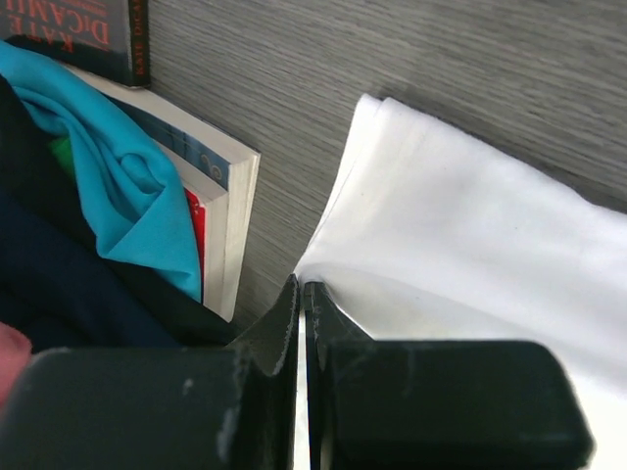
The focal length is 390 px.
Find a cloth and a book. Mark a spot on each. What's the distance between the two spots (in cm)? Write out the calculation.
Cloth: pixel (133, 205), depth ≈ 19.3 cm
Book: pixel (99, 36), depth ≈ 21.9 cm
Gap across the image ≈ 10.5 cm
Depth gap = 21.9 - 19.3 = 2.6 cm
Straight-line distance = sqrt(gap across the image^2 + depth gap^2) = sqrt(10.5^2 + 2.6^2) = 10.8 cm
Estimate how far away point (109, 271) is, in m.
0.200
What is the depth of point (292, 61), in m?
0.176
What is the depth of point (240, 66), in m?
0.193
